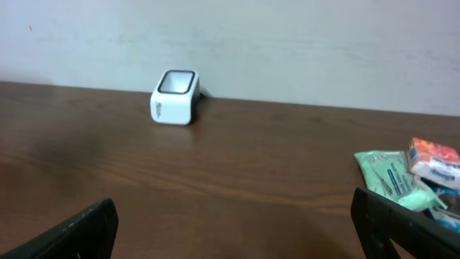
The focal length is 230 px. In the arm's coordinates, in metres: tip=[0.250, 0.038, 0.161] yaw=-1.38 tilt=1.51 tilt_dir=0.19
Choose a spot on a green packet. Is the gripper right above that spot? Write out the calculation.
Green packet: at (389, 178)
Where the gripper would land: below the picture
Offset right in the picture ≈ 0.228 m
Offset up in the picture ≈ 0.187 m
Picture right, in the arm's axes = (cos(yaw), sin(yaw)) = (cos(-1.38), sin(-1.38)) = (0.190, -0.982)
Picture up, in the arm's axes = (-sin(yaw), cos(yaw)) = (0.982, 0.190)
Move = offset right × picture right + offset up × picture up = 0.228 × (0.190, -0.982) + 0.187 × (0.982, 0.190) = (0.227, -0.188) m
New position = tip + move = (0.250, 0.038) + (0.227, -0.188) = (0.477, -0.150) m
Distance to move = √(0.227² + (-0.188)²) = 0.295 m
Lined up (within 0.02 m)? 0.295 ≥ 0.02, so no
